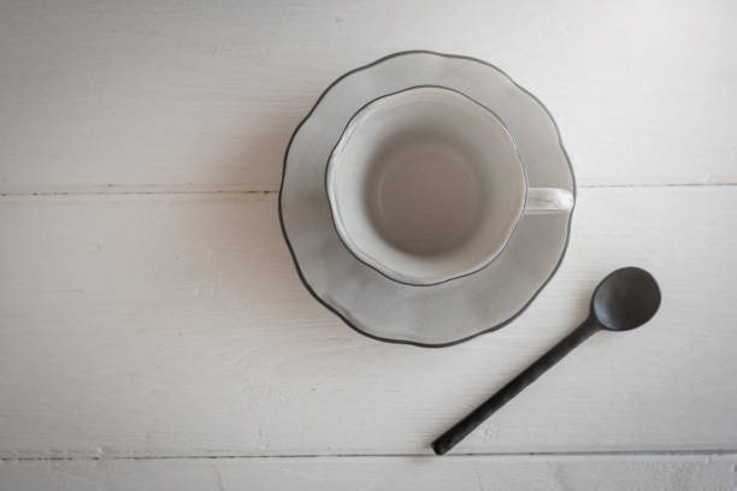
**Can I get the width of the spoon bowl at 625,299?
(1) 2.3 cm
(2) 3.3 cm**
(2) 3.3 cm

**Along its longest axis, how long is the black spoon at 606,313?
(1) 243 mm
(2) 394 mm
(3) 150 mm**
(3) 150 mm

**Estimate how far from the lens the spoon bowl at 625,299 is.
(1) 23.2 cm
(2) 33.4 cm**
(2) 33.4 cm

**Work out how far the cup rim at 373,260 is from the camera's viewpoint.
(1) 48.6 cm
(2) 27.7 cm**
(2) 27.7 cm

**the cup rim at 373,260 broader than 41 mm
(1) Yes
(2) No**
(1) Yes

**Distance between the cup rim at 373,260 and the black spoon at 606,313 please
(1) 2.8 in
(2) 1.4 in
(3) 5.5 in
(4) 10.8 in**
(3) 5.5 in

